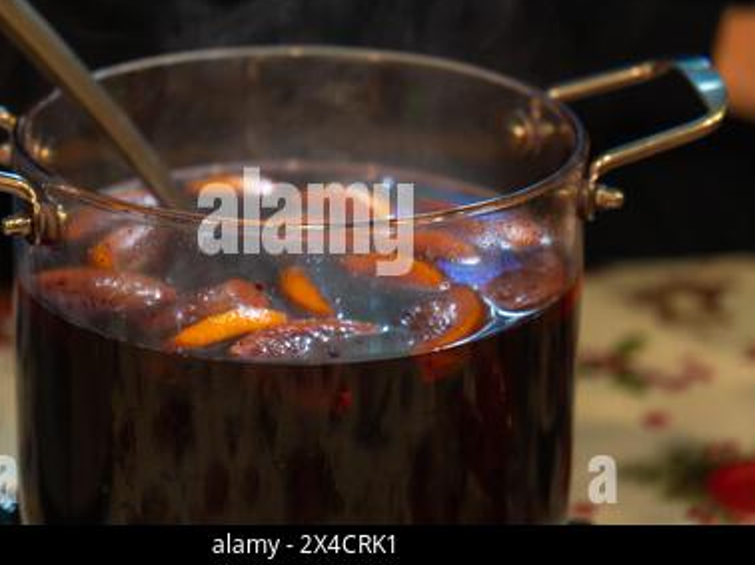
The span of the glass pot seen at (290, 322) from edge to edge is 18.7 centimeters.
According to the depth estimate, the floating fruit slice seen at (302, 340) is 89.6 centimeters from the camera.
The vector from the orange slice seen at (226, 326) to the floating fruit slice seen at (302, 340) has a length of 3.0 centimeters.
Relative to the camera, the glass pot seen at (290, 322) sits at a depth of 90.3 centimeters.
